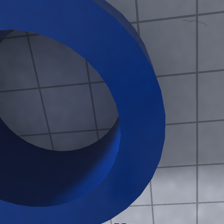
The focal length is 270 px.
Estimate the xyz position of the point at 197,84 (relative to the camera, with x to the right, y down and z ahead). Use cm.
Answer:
(4.5, -1.5, 14.3)

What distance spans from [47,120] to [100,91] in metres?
0.036

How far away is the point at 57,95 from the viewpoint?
150 mm

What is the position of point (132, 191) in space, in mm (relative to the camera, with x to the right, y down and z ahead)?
(8, 34, 113)

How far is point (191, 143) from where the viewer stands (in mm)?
156

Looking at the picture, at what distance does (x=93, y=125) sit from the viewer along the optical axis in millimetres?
156

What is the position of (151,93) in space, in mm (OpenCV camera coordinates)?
(14, -7, 96)

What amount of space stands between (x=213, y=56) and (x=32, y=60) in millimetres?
94

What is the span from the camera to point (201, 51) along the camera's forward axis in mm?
136

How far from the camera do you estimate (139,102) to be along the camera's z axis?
0.098 meters

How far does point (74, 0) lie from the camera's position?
86 mm

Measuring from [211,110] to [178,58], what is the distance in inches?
1.38

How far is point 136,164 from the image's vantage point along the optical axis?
10.8 centimetres

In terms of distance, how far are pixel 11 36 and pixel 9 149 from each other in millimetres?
61

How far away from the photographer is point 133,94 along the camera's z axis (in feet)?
0.317

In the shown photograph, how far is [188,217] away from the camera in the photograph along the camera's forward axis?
177 millimetres

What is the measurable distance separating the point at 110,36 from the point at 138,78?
0.058ft
